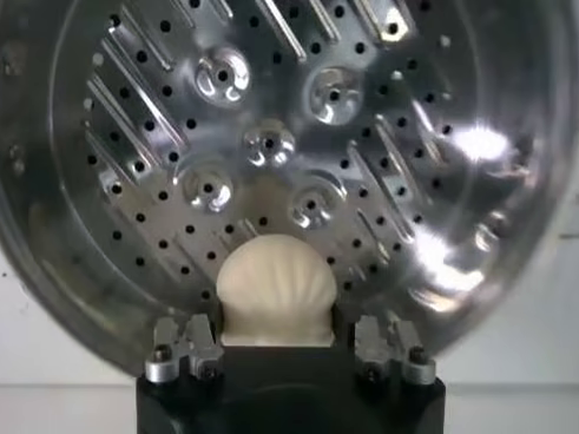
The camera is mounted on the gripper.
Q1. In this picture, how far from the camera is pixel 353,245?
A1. ~29.0 cm

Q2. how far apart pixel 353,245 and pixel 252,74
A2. ~13.8 cm

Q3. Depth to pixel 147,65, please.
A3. ~23.6 cm

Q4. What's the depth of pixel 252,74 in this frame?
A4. ~24.5 cm

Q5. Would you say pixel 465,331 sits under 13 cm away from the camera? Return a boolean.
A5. false

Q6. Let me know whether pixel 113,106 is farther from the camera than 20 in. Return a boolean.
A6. false

